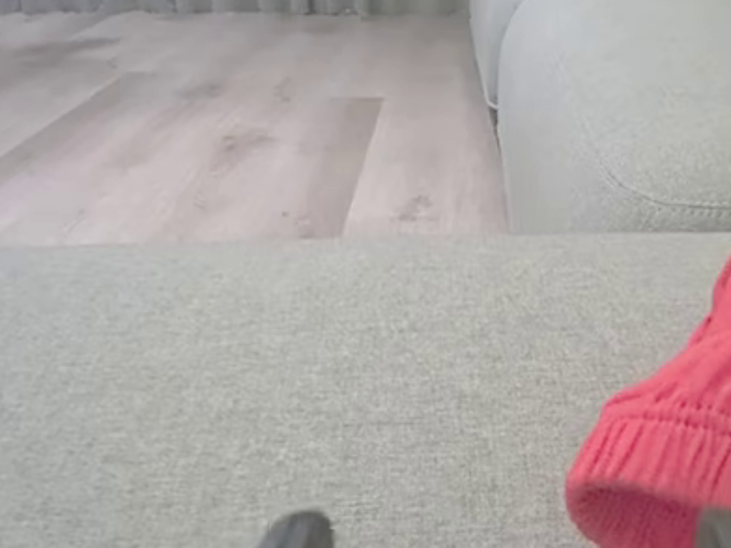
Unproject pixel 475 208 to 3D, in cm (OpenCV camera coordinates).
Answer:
(19.1, -11.0, 162.1)

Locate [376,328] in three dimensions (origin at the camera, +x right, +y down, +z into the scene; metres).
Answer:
(0.004, 0.019, 0.327)

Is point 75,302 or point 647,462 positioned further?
point 75,302

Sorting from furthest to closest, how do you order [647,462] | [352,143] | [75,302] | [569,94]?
[352,143] > [569,94] > [75,302] > [647,462]

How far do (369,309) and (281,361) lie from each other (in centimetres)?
5.0

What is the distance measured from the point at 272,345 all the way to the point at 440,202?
1.344 m

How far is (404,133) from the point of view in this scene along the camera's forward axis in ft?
6.821

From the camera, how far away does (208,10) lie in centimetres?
377.1

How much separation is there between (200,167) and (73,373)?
161.3cm

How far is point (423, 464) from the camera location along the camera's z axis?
24.4cm

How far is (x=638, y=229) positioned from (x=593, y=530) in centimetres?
48.5

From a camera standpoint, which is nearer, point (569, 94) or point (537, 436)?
point (537, 436)

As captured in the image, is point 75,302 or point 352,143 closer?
point 75,302

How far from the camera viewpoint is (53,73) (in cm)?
277.0

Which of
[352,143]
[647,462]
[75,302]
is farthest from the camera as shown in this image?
[352,143]

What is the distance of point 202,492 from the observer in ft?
0.796

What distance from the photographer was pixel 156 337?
33.7 centimetres

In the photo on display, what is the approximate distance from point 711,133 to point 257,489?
0.524 meters

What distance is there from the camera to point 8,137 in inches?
84.24

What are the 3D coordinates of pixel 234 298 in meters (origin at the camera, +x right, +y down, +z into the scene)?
(-0.049, 0.011, 0.368)

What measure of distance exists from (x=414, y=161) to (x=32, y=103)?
1048 mm

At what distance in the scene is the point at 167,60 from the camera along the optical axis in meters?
2.911

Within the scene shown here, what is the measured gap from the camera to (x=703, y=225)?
0.594m
